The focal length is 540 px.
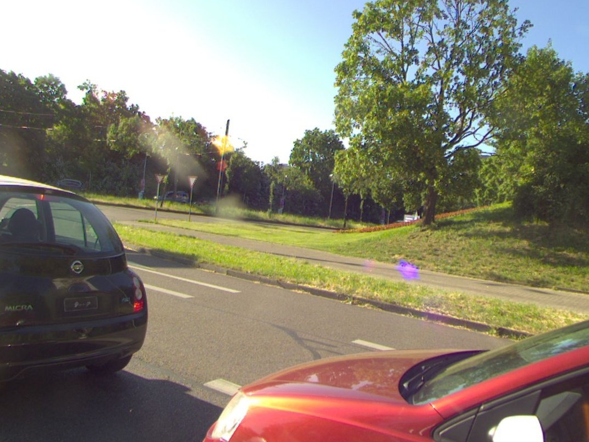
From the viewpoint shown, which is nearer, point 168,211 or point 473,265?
point 473,265

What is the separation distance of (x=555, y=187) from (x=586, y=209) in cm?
149

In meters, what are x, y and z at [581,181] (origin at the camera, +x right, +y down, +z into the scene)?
(10.92, -1.43, 20.70)

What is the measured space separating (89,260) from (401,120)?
1687cm

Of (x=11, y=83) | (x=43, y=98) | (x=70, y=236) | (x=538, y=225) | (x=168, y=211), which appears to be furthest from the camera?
(x=43, y=98)

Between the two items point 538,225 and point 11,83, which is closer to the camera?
point 538,225

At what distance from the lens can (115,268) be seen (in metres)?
4.26

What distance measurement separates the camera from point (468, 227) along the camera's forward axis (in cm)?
2279

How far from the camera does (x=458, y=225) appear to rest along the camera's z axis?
2362 cm

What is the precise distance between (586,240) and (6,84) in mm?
64705

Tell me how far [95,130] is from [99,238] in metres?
75.6

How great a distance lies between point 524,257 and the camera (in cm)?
1831

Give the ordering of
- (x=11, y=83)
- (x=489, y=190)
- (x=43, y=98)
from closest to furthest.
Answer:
(x=489, y=190), (x=11, y=83), (x=43, y=98)

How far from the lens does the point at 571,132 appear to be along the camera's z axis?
20860 millimetres

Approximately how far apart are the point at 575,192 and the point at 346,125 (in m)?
8.83

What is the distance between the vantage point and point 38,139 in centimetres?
6692

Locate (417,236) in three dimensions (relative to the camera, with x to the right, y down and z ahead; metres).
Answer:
(5.32, 0.65, 23.62)

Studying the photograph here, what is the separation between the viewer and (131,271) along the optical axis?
4500 mm

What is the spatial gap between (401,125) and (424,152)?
15.5 feet

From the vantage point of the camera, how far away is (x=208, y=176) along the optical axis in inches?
3136

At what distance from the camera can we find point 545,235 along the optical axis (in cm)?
1998

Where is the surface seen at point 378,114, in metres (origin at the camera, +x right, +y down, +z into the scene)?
(3.13, -3.83, 20.24)
